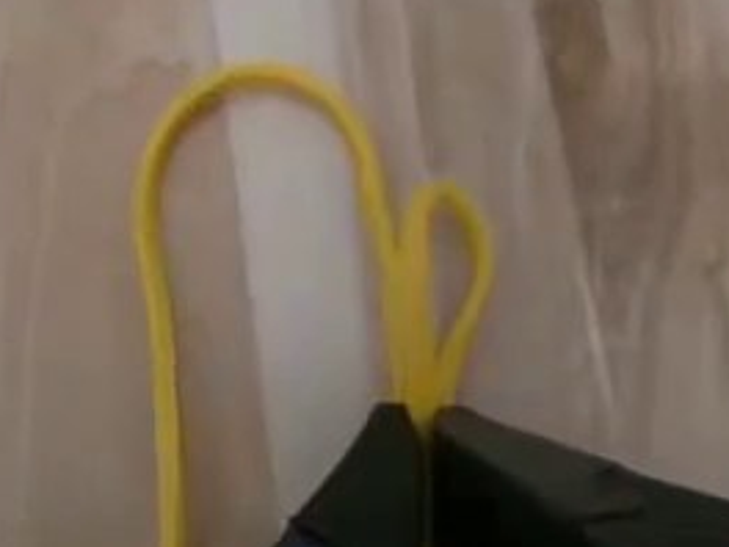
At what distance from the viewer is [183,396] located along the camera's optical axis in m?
0.09

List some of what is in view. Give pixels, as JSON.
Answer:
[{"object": "thin yellow rubber band", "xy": [156, 261]}]

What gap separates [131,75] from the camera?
0.10 meters

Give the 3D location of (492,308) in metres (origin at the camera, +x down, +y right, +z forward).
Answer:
(0.004, 0.014, 0.099)

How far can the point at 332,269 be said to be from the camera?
99mm

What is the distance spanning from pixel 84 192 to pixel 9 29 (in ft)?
0.07

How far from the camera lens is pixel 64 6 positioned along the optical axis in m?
0.10

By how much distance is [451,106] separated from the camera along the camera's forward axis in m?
0.10

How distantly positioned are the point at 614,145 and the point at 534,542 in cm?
5.0

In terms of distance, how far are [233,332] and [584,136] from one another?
4.5 centimetres

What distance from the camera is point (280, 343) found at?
9.7cm

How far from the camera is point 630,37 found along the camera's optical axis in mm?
105

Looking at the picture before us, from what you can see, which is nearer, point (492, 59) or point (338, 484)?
point (338, 484)

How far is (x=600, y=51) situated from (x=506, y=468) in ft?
0.17

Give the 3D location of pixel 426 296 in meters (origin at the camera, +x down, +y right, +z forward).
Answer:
(0.003, 0.007, 0.099)

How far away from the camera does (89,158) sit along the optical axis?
98 millimetres
